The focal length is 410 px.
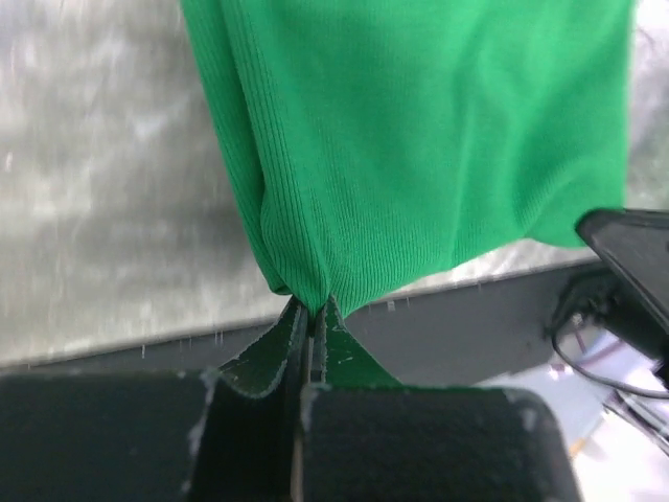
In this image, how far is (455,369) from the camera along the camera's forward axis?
0.331 m

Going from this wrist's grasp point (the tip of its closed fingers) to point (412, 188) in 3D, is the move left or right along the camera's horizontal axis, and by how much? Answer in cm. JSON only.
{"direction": "right", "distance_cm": 3.8}

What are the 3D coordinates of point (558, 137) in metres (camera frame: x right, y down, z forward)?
(0.107, -0.055, 0.193)

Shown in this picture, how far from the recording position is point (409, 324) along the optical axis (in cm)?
26.7

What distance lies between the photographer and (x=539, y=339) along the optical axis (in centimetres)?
38.9

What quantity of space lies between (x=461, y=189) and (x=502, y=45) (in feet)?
0.213

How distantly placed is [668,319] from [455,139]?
4.87 inches

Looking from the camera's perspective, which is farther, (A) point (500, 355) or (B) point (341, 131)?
(A) point (500, 355)

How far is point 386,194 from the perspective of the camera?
0.532 ft

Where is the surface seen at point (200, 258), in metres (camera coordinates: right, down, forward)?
(-0.056, 0.002, 0.171)

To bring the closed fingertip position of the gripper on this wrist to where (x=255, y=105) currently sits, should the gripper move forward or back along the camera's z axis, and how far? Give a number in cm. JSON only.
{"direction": "back", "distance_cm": 2.1}

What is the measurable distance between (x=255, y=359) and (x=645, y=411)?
2.499 feet

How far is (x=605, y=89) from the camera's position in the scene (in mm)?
191

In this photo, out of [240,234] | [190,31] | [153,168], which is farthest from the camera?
[240,234]

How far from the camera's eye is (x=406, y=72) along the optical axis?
0.155m

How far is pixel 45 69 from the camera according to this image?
115 mm

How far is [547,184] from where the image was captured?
0.620 ft

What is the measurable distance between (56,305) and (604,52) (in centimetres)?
26.4

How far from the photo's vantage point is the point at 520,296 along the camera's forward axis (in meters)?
0.324

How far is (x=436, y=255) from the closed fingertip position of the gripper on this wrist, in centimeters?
5.8

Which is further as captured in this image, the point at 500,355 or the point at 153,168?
the point at 500,355

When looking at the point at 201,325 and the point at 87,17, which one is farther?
the point at 201,325

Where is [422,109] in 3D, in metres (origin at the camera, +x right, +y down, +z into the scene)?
(0.036, -0.058, 0.164)

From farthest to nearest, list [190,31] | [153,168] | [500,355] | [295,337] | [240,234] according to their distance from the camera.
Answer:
[500,355], [240,234], [153,168], [190,31], [295,337]

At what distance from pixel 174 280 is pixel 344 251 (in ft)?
0.244

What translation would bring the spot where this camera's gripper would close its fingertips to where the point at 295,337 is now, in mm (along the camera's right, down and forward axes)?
(-3, 3, -50)

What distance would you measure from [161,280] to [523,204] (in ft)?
0.542
